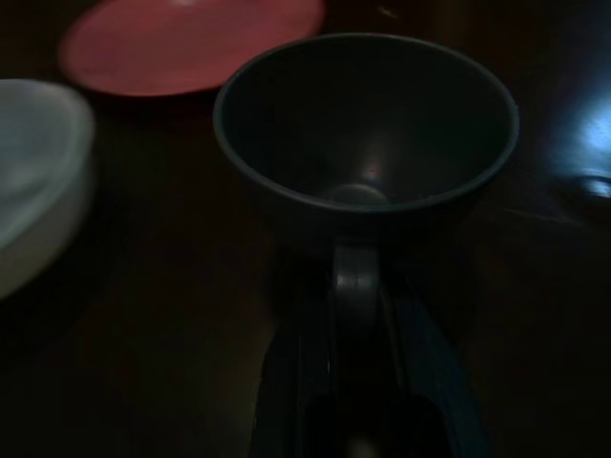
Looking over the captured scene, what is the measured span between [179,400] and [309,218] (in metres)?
0.100

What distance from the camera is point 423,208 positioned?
0.088 metres

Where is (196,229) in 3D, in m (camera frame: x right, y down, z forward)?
(-0.055, 0.003, 0.196)

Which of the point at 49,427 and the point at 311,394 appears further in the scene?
the point at 49,427

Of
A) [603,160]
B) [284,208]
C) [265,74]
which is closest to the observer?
[284,208]

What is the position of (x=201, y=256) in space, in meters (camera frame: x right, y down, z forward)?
(-0.049, 0.016, 0.186)

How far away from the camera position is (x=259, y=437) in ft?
0.203

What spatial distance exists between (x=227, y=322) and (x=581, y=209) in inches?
6.91

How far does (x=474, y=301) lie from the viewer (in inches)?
6.50

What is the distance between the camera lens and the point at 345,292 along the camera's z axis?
0.302ft

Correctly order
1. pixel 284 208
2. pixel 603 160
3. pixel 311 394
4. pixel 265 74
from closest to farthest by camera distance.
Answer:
pixel 311 394 → pixel 284 208 → pixel 265 74 → pixel 603 160

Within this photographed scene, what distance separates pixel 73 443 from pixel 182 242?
9.0 cm

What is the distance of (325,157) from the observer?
17.0 cm

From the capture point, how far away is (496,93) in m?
0.118

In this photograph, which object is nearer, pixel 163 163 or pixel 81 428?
pixel 81 428

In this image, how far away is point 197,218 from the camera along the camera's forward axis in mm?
199

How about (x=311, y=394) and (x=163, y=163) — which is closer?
(x=311, y=394)

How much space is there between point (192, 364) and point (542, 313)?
14.5 centimetres

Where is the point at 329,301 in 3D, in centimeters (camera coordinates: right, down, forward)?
(0.6, 1.8, 8.9)

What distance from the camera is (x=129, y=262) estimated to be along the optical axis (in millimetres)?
187

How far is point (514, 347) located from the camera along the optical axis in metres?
0.152

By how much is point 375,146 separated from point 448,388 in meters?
0.119

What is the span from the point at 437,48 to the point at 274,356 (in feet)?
0.389
